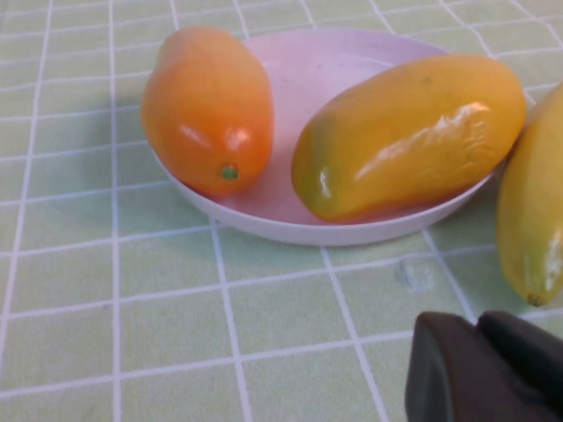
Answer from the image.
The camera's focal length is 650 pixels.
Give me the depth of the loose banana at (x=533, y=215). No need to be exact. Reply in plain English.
Somewhere near 10 inches.
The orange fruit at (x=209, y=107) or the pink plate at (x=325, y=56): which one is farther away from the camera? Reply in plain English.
It's the pink plate.
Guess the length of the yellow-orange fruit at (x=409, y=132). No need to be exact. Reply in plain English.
Roughly 4 inches at its longest.
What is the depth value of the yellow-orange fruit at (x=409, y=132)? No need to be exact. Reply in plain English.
It's 11 inches away.
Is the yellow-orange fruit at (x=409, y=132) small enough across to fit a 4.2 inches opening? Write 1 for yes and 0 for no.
1
